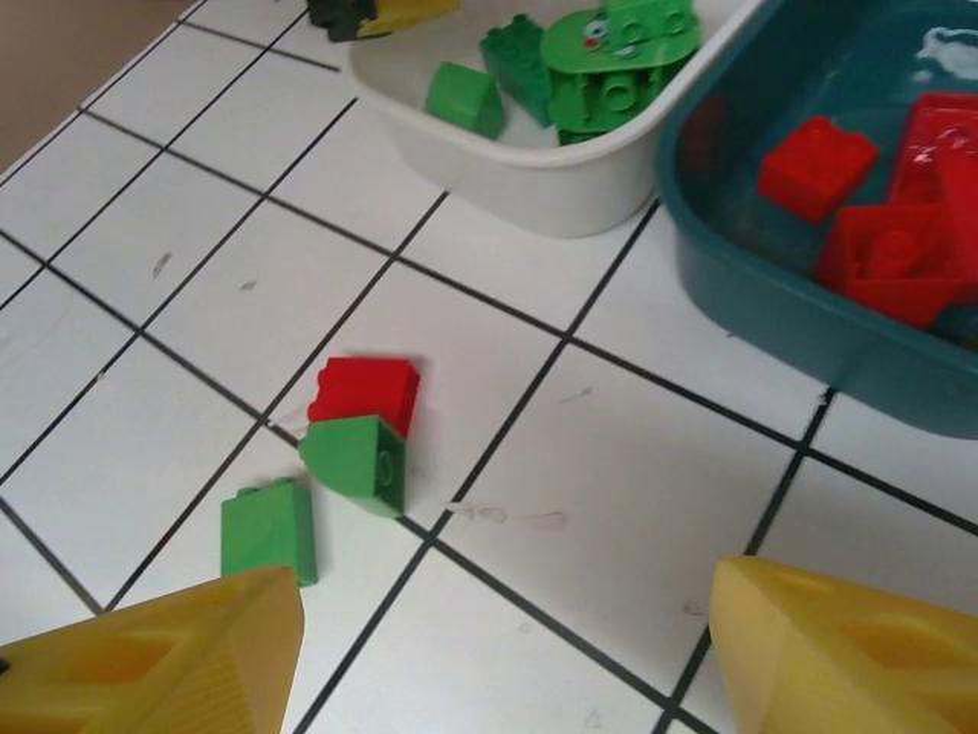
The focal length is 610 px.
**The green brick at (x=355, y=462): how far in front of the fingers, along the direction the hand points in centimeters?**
11.3

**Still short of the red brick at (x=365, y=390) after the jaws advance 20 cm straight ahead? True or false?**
false

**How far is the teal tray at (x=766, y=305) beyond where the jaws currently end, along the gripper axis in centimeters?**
11.6

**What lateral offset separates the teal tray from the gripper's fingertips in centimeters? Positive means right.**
8.7

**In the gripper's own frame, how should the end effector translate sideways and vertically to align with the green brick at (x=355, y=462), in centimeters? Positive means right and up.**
[-5.1, -5.4]

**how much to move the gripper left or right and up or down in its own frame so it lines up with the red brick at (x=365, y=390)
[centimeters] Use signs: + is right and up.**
[-5.3, -4.5]

